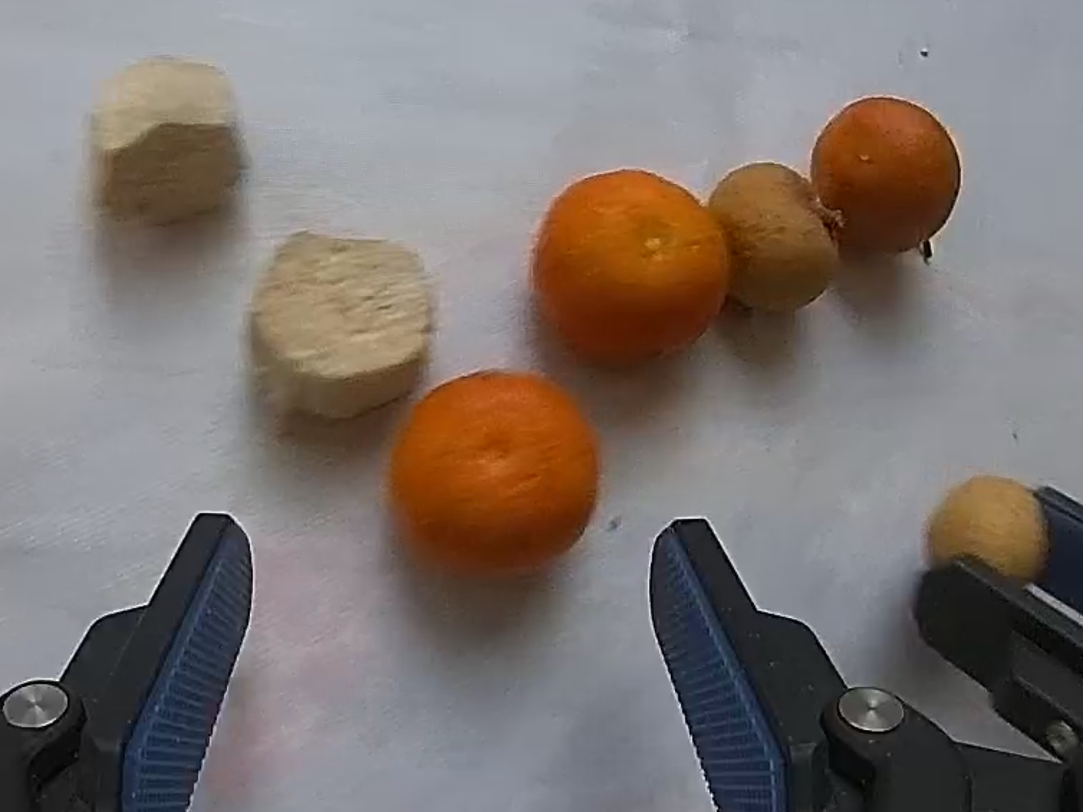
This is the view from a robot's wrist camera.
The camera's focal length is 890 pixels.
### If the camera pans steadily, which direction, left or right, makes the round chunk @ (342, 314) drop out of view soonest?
Right

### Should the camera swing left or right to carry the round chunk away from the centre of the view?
Right

